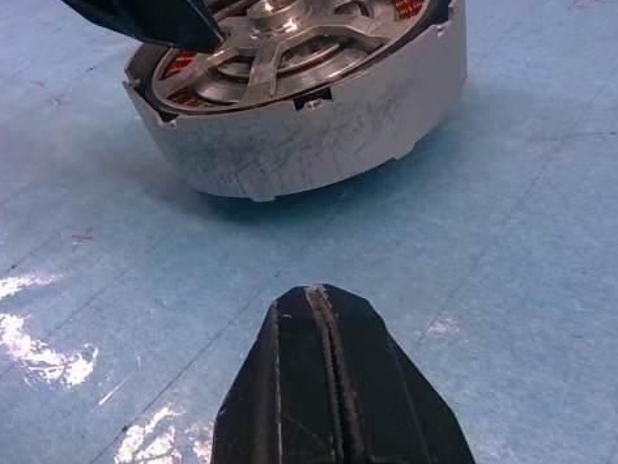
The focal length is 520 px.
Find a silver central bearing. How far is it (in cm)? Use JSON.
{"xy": [336, 66], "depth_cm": 12.8}
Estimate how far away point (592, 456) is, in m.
0.09
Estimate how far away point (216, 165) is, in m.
0.13
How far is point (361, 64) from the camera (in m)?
0.12
